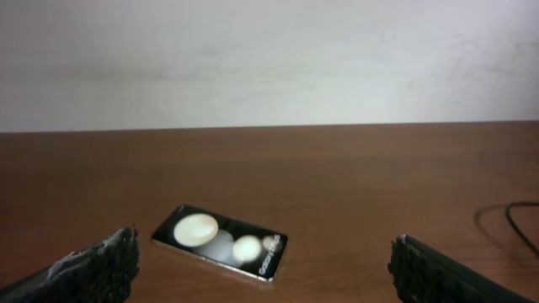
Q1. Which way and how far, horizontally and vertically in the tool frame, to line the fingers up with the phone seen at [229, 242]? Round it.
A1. Left: 2 in / down: 7 in

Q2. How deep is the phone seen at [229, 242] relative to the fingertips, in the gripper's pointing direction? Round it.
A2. Approx. 7 in

